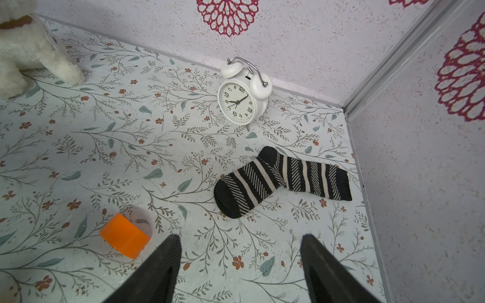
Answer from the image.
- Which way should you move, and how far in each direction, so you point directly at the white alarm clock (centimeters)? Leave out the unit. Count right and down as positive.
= 0.6, -3.0
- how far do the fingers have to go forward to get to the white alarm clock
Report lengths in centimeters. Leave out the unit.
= 30.4
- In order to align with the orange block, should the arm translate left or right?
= left
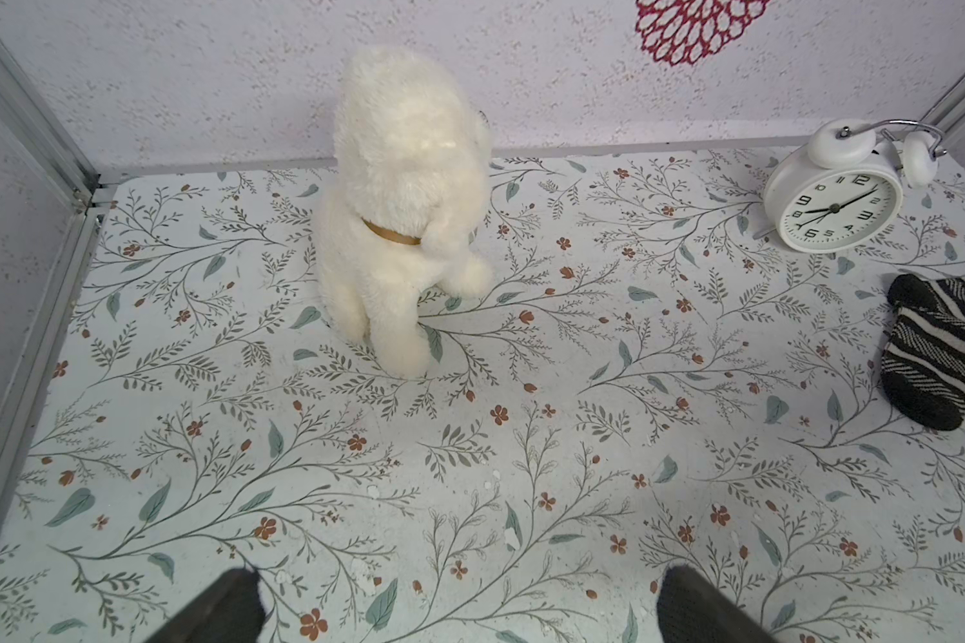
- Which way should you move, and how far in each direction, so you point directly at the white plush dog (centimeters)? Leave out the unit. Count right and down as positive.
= -4.7, -3.1
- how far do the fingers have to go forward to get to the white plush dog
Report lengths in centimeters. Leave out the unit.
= 22.9
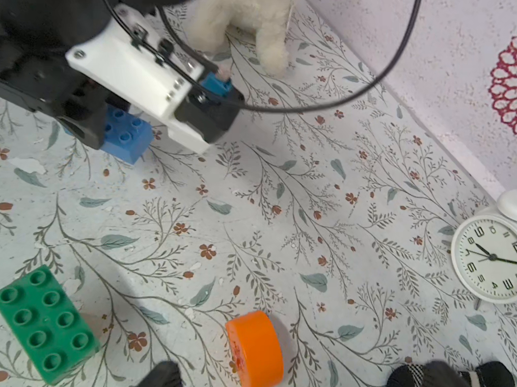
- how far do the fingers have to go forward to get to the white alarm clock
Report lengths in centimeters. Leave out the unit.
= 26.6
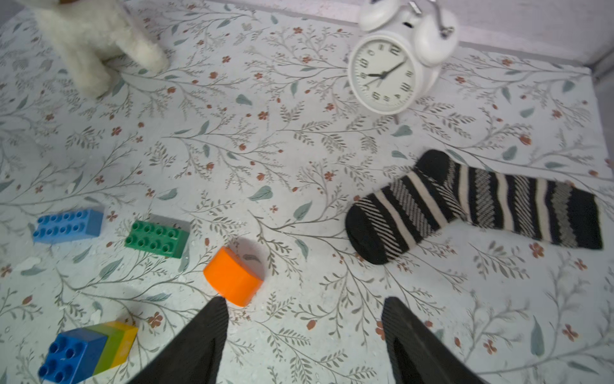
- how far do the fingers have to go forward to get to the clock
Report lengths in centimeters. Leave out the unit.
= 23.7
